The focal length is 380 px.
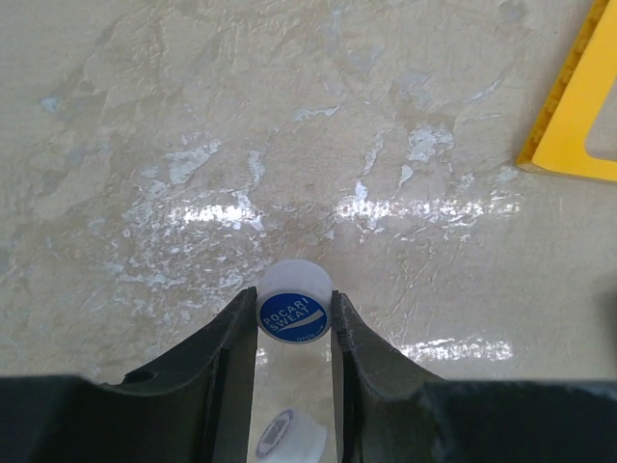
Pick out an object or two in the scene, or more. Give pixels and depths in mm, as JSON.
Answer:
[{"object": "white bottle cap", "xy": [294, 311], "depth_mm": 134}]

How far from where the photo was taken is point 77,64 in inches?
7.38

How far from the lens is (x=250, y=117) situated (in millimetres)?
191

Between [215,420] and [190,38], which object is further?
[190,38]

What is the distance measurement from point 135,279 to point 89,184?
5.4 cm

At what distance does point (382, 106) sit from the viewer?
0.627ft

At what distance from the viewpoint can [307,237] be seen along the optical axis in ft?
0.648

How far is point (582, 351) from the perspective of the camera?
20.6cm

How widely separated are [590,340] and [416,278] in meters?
0.104

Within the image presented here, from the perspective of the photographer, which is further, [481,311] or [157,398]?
[481,311]

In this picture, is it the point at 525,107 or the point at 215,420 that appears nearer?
the point at 215,420

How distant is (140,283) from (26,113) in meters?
0.103

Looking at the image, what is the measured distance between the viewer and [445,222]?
198mm

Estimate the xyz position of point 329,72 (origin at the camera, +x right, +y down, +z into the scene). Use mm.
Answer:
(7, -82, 189)

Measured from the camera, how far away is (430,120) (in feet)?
0.630

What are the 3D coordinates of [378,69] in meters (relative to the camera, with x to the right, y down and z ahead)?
(0.032, -0.083, 0.189)

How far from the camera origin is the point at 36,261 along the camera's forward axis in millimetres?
197

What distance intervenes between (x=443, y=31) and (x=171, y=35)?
0.450ft
